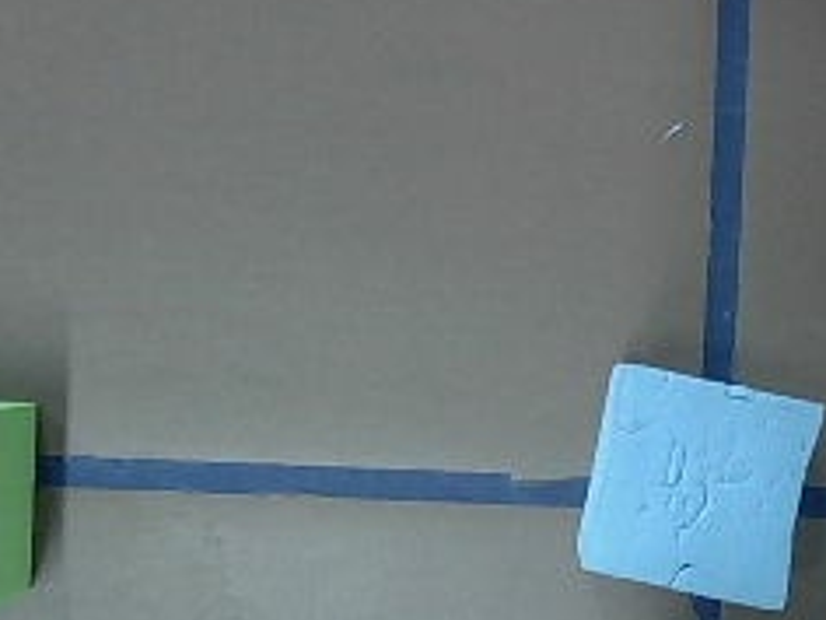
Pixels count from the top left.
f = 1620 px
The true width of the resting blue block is 58 millimeters.
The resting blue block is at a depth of 461 millimeters.
